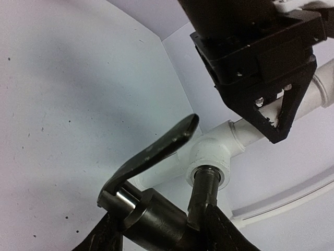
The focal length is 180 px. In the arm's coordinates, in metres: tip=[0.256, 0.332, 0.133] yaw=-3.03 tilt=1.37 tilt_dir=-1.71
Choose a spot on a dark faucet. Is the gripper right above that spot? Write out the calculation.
Dark faucet: at (152, 210)
Going straight down, the gripper lands at: (167, 215)
Error right in the image ≈ -0.019 m
Error up in the image ≈ -0.003 m
Image right, in the arm's axes = (cos(yaw), sin(yaw)) = (cos(-3.03), sin(-3.03)) = (-0.994, -0.111)
Image up, in the arm's axes = (-sin(yaw), cos(yaw)) = (0.111, -0.994)
Move = error right · image right + error up · image up = -0.019 · (-0.994, -0.111) + (-0.003) · (0.111, -0.994) = (0.019, 0.005) m
Target = tip + move = (0.256, 0.332) + (0.019, 0.005) = (0.275, 0.337) m
Distance to move = √(0.019² + 0.005²) = 0.01965 m
Lined up (within 0.02 m)? 0.01965 < 0.02, so yes
